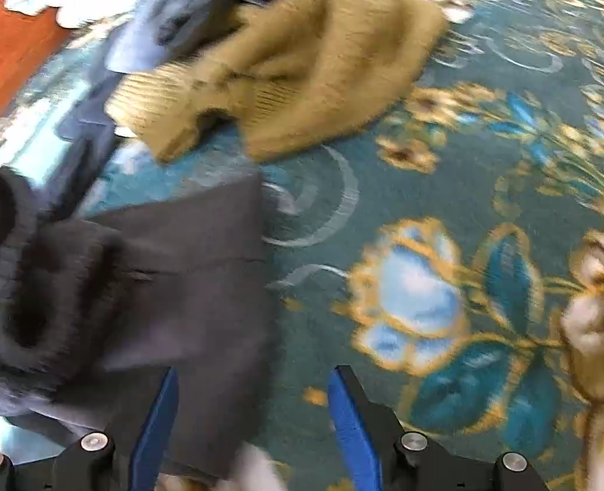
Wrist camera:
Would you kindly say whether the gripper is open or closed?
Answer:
The gripper is open.
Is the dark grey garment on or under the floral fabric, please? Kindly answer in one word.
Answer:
On
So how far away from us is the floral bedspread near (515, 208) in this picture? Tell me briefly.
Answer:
The distance between the lens and the floral bedspread near (515, 208) is 18.8 centimeters.
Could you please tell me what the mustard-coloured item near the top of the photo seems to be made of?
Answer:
Knitted fabric
